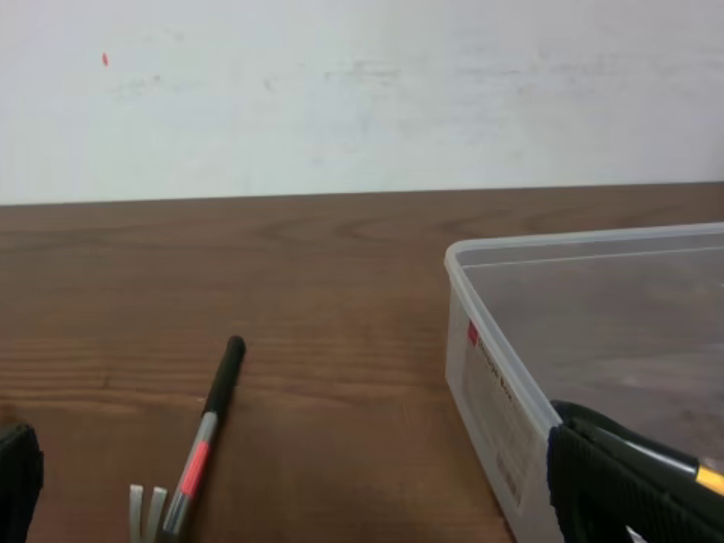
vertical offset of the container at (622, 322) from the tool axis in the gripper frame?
down by 11.8cm
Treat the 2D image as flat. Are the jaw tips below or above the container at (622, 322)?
below
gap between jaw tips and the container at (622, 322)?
roughly 35.2cm
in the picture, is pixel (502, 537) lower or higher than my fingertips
lower
